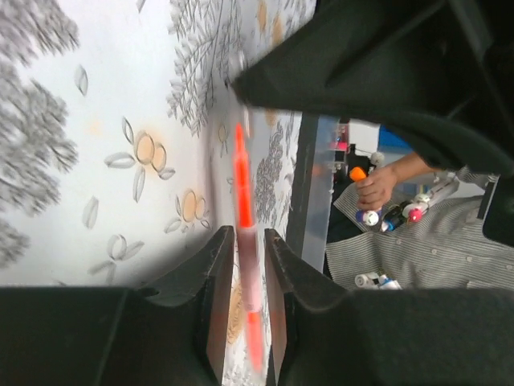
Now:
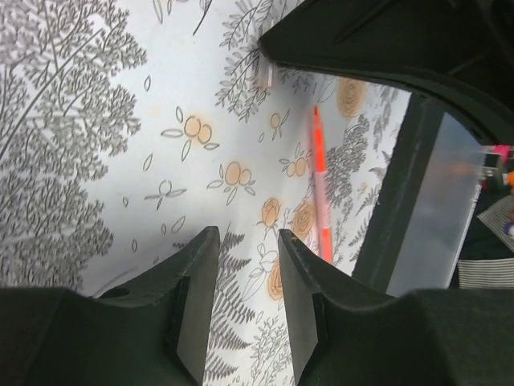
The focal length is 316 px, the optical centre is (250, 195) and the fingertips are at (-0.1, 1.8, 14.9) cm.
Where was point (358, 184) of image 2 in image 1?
[278, 193]
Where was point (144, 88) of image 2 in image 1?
[80, 90]
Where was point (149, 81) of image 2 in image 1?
[86, 79]
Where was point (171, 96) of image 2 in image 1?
[116, 103]
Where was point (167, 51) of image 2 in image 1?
[107, 31]
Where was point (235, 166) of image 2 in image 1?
[191, 196]
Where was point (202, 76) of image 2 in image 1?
[151, 74]
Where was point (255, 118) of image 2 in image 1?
[206, 131]
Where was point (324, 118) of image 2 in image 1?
[257, 128]
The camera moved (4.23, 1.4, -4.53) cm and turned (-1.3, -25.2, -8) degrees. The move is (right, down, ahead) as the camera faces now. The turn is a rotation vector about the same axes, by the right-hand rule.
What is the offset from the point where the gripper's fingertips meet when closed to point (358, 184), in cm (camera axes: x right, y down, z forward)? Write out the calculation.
Same point in image 1: (278, 193)
Lens distortion: small
With the camera's turn undone = (278, 193) rotated by (1.3, 25.2, 8) degrees = (434, 200)
Shift in x = 434 - 358 = 76 px
Pixels from centre = 434 - 250 = 184 px
Depth = (focal length · move right - pixels from centre · move ahead) / shift = (316 · 4.23 - 184 · (-4.53)) / 76 = (1336.68 - (-833.52)) / 76 = 2170.2 / 76 = 28.6 cm
Right of the camera = (x - centre x) · depth / focal length = (358 - 250) · 28.6 / 316 = 9.8 cm
Down from the camera = (y - centre y) · depth / focal length = (184 - 195) · 28.6 / 316 = -1.0 cm
Offset = (right, down, depth) - fingertips = (9.8, -1.0, 28.6) - (-0.1, 1.8, 14.9) = (9.9, -2.8, 13.7) cm
Would the fingertips close on that exact spot? no
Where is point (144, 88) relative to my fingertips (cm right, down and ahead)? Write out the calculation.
Same point in image 1: (80, 90)
Lens distortion: small
With the camera's turn undone = (80, 90) rotated by (1.3, 25.2, 8) degrees = (246, 83)
Shift in x = 246 - 144 = 102 px
Pixels from centre = 246 - 250 = -4 px
Depth = (focal length · move right - pixels from centre · move ahead) / shift = (316 · 4.23 - (-4) · (-4.53)) / 102 = (1336.68 - 18.12) / 102 = 1318.56 / 102 = 12.9 cm
Right of the camera = (x - centre x) · depth / focal length = (144 - 250) · 12.9 / 316 = -4.3 cm
Down from the camera = (y - centre y) · depth / focal length = (88 - 195) · 12.9 / 316 = -4.4 cm
Offset = (right, down, depth) - fingertips = (-4.3, -4.4, 12.9) - (-0.1, 1.8, 14.9) = (-4.2, -6.2, -2.0) cm
Would the fingertips close on that exact spot? no
